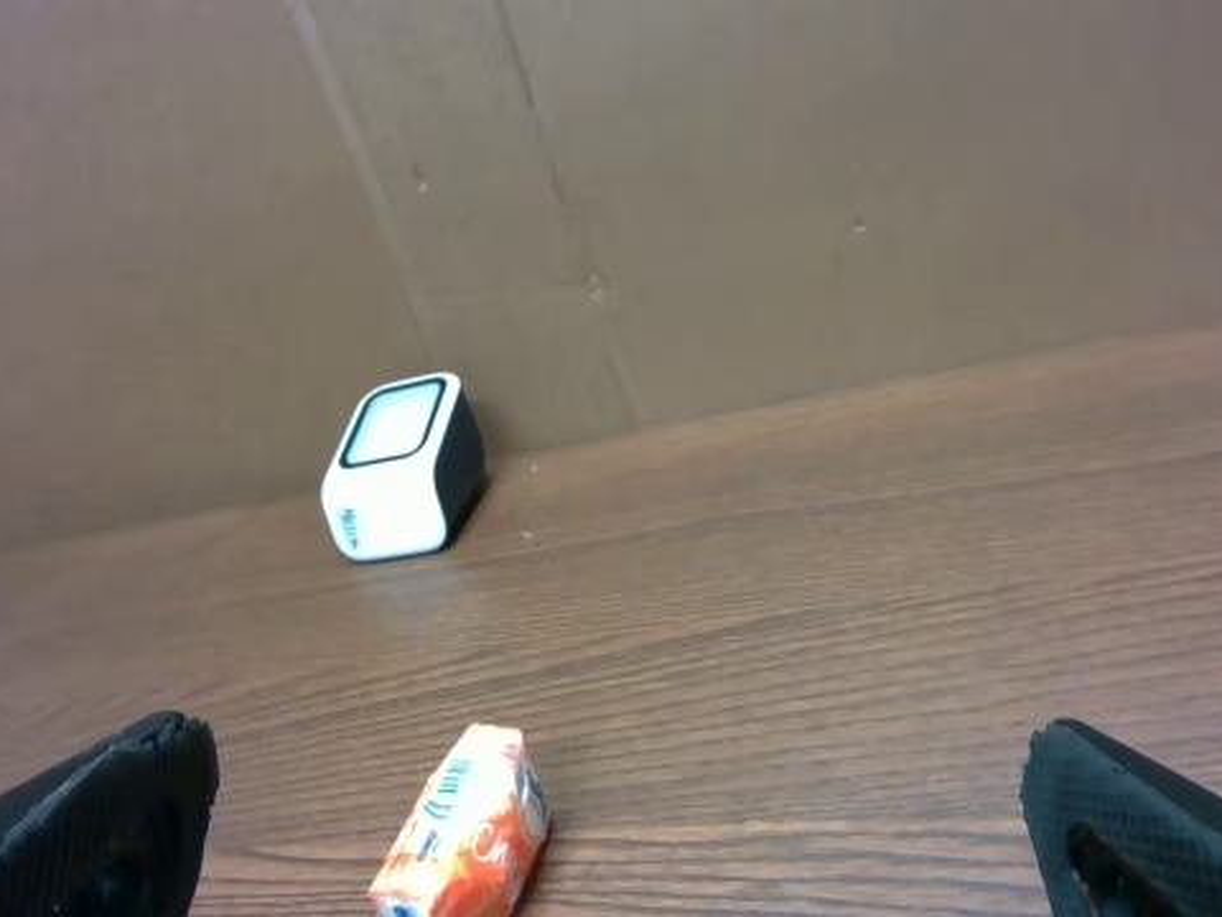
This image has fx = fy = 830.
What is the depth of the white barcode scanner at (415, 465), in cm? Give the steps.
True span ≈ 11.8 cm
Opposite edges: (321, 487), (482, 451)
Span in the image = √((482 − 321)² + (487 − 451)²) = 165 px
Depth = focal length × true span / span in the image = 830 × 11.8 / 165 = 59.4 cm
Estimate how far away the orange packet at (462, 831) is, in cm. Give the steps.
True span ≈ 4.7 cm
Opposite edges: (415, 805), (528, 867)
Span in the image = √((528 − 415)² + (867 − 805)²) = 129 px
Depth = focal length × true span / span in the image = 830 × 4.7 / 129 = 30.2 cm
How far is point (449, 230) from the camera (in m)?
0.619
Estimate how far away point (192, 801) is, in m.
0.090
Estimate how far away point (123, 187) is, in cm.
65.4
